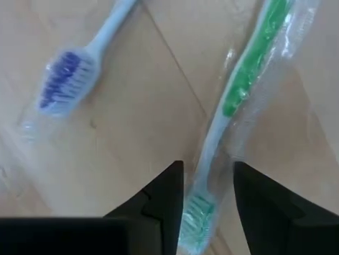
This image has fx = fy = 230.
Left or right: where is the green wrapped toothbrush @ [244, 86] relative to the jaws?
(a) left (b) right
(b) right
